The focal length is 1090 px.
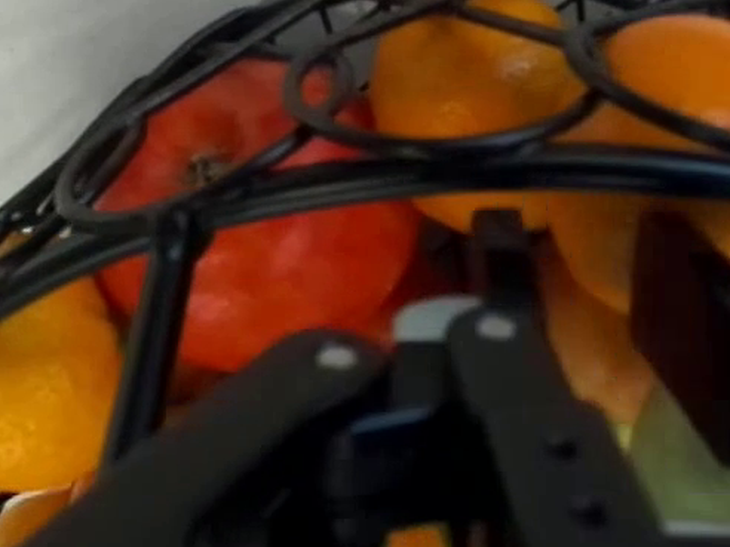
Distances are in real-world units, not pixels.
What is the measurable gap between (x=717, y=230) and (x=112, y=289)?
0.379 ft

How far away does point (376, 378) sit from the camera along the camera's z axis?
0.119m

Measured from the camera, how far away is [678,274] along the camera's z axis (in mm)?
154

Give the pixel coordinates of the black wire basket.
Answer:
(692,178)

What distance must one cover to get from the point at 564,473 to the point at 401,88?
0.387ft

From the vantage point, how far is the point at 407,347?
0.134 meters

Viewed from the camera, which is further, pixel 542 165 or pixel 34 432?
pixel 34 432

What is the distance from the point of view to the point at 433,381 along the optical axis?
0.127 m

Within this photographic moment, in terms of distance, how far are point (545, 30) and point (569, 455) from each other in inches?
4.08

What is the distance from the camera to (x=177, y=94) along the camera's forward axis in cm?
21.0

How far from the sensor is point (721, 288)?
0.462 ft

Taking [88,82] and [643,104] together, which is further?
[88,82]

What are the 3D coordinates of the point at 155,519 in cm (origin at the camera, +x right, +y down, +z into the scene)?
(-1.8, 2.1, 9.7)

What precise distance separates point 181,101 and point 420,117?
2.08 inches

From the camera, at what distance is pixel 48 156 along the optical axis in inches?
11.98

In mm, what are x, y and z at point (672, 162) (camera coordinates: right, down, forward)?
(43, -15, 149)

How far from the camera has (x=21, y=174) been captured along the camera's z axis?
1.020 feet

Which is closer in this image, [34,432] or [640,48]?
[640,48]
